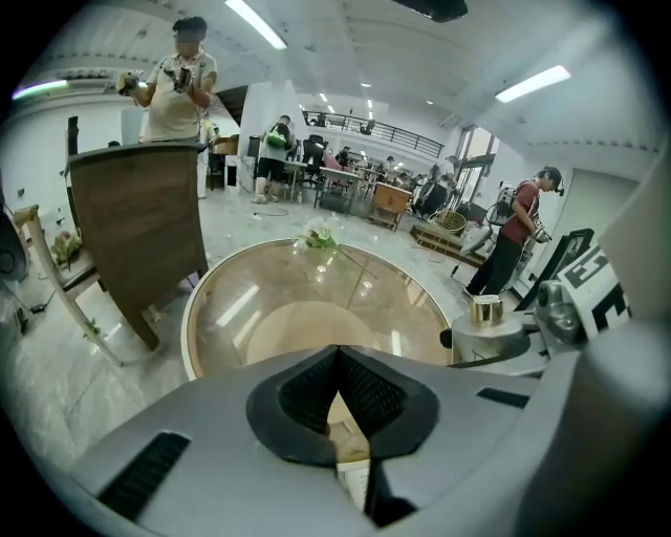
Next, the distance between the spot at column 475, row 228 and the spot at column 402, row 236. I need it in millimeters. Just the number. 1726
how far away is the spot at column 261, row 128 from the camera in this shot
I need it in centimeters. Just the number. 258
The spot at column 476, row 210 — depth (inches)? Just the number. 107
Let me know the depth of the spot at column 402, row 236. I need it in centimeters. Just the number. 264
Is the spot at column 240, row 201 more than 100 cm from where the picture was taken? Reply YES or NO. YES
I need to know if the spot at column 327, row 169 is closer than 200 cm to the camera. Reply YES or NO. NO
